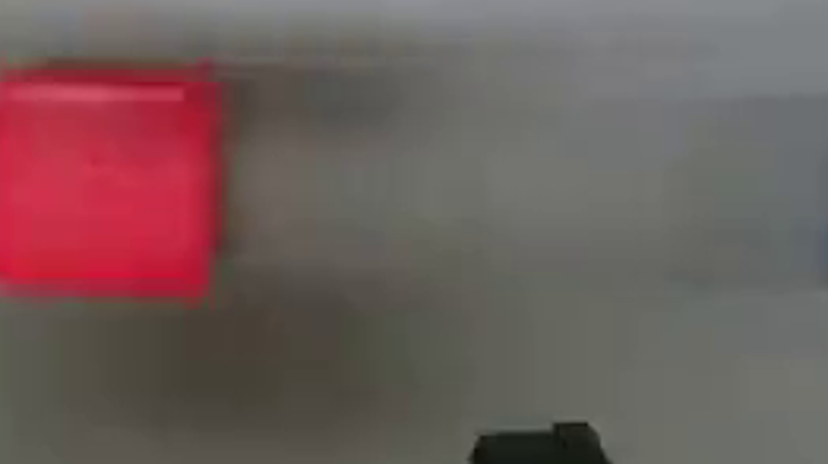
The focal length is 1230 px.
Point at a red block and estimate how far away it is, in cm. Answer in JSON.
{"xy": [105, 153], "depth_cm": 27.3}
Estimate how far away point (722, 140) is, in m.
0.32
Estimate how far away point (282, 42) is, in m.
0.32
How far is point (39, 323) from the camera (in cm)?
32.5
